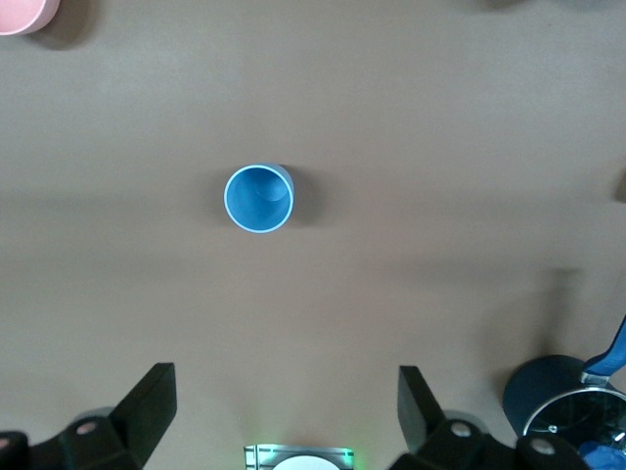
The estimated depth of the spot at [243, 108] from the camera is 50 centimeters.
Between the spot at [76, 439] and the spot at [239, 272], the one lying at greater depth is the spot at [239, 272].
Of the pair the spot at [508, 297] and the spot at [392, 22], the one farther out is the spot at [508, 297].
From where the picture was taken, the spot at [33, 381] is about 65 centimeters away.
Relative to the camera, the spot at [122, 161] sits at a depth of 52 centimeters.
